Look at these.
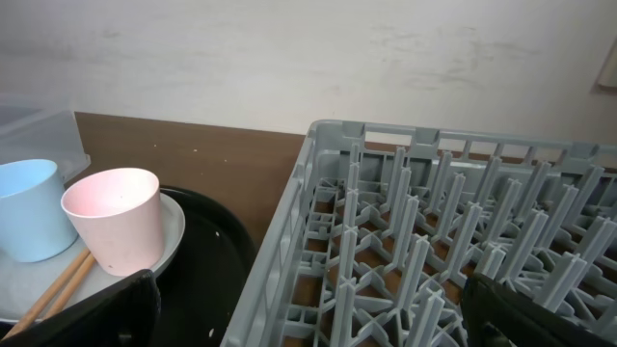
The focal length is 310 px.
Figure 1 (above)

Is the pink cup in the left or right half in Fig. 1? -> left
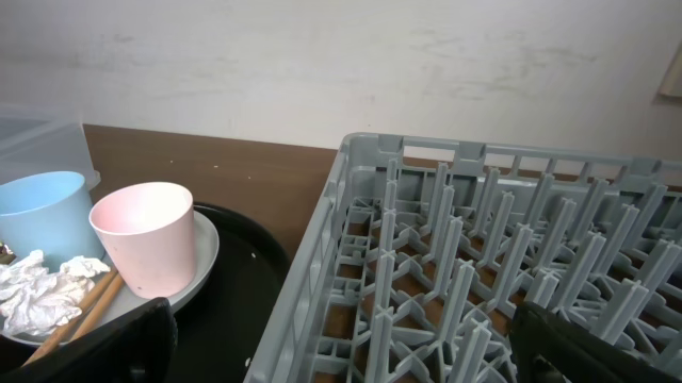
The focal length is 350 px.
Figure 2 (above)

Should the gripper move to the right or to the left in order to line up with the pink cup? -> left
